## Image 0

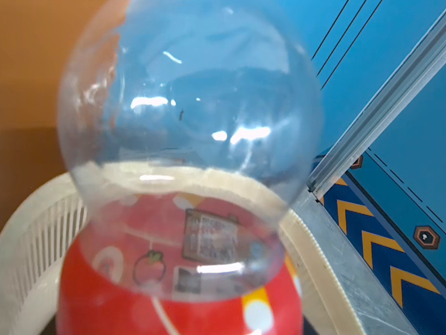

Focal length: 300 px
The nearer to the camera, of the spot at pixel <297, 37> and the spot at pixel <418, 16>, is the spot at pixel <297, 37>.
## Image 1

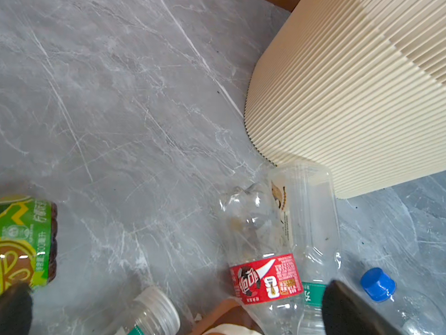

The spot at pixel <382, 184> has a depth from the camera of 403 mm.
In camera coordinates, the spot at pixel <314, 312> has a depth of 328 mm.
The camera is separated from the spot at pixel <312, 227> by 331 mm.
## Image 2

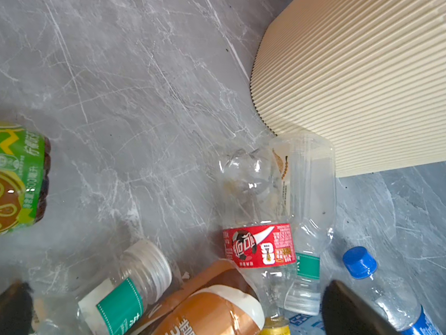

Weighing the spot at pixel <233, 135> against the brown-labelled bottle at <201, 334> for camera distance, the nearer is the brown-labelled bottle at <201, 334>.
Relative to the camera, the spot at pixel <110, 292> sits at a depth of 202 mm.
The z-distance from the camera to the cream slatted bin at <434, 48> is 243 mm.
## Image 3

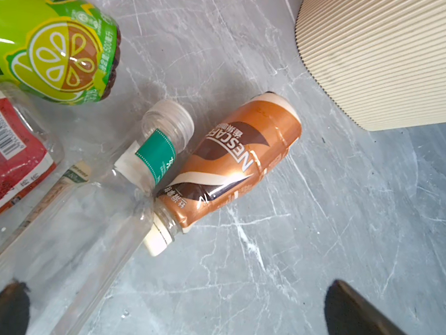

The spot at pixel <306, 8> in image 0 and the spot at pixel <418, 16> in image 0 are 261 mm apart.
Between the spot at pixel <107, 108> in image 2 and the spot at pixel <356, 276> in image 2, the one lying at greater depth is the spot at pixel <356, 276> in image 2.
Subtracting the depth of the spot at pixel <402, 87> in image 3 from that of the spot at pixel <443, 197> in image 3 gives 204 mm.
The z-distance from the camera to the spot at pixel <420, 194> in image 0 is 689 mm.
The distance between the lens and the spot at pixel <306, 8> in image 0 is 401 mm.
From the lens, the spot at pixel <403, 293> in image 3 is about 454 mm away.
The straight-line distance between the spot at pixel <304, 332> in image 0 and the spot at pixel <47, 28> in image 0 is 299 mm.
